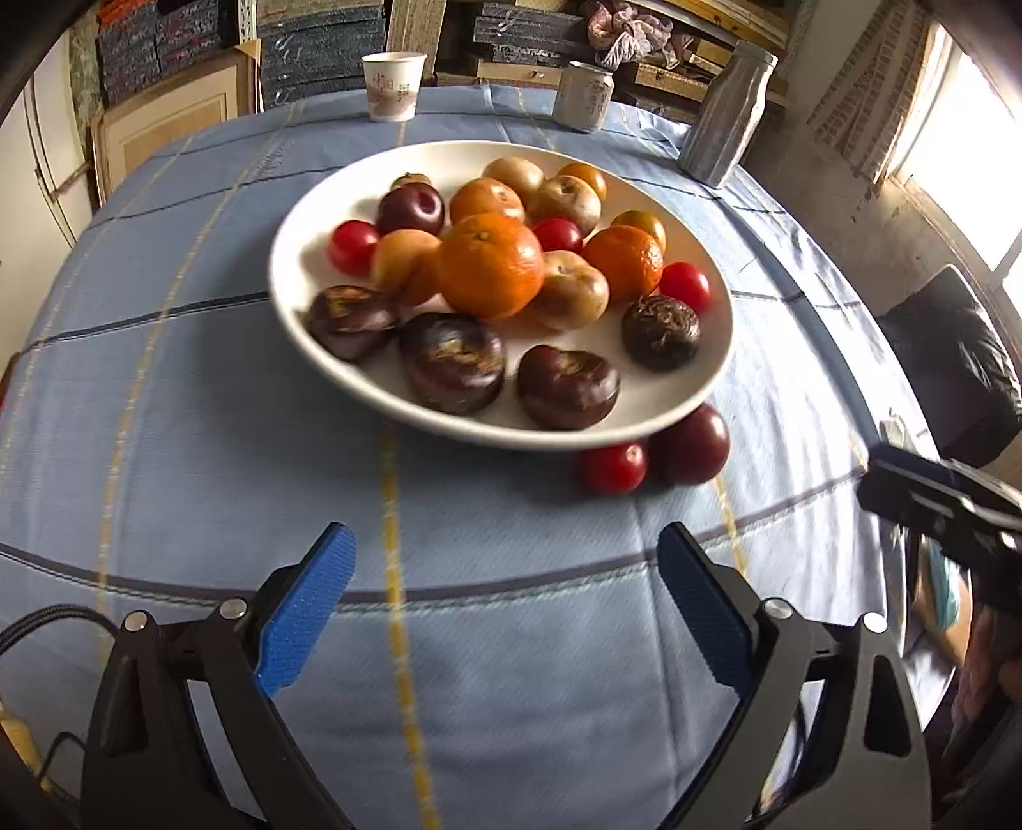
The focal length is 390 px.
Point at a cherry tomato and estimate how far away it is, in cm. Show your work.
Location: (612, 468)
Edge pixels: (582, 477), (648, 465)
Size in pixels = √((648 - 582)² + (477 - 465)²) = 67 px
Physical size ≈ 2.7 cm
Distance from the camera = focal length × physical size / size in pixels = 390 × 2.7 / 67 = 15.7 cm
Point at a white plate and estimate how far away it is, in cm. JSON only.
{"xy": [294, 281], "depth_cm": 15.7}
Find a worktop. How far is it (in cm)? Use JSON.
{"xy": [192, 396], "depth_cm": 15.3}
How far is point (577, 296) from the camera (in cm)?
16.7
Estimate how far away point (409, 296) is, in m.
0.166
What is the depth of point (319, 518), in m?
0.141
